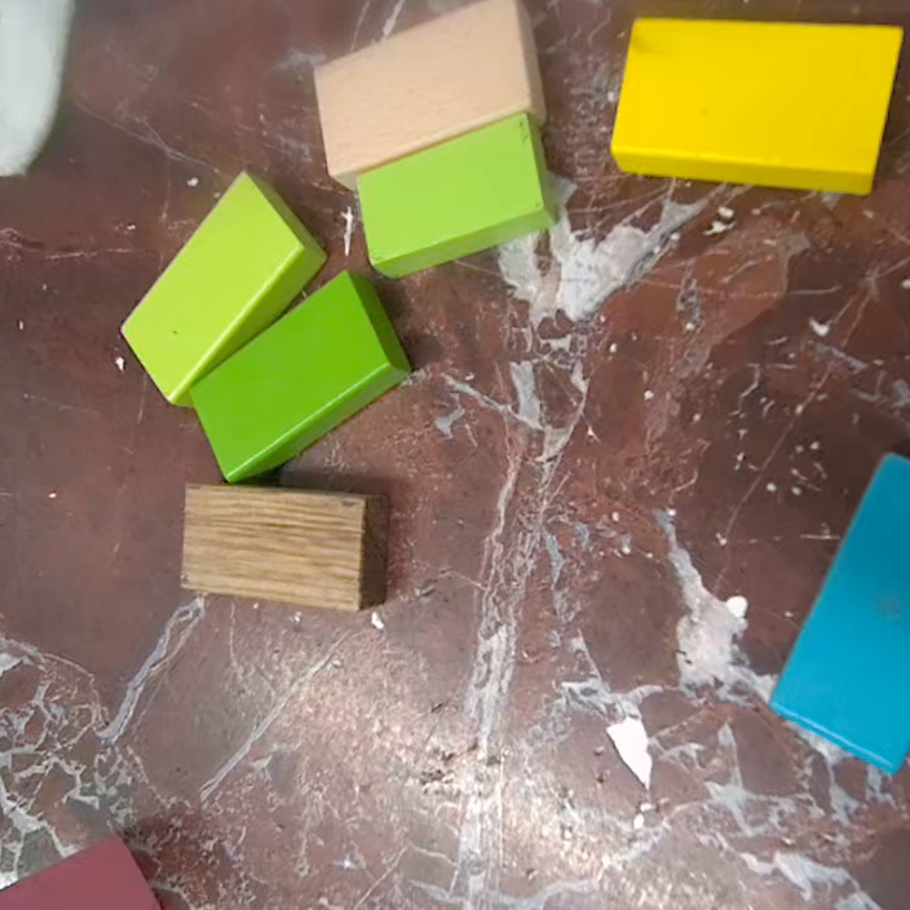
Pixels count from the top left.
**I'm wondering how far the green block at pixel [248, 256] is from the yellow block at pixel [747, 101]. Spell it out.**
Five inches

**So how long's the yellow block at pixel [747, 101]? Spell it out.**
Two inches

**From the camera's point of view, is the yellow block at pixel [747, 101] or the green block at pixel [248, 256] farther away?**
The green block

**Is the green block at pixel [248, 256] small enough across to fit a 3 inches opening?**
Yes

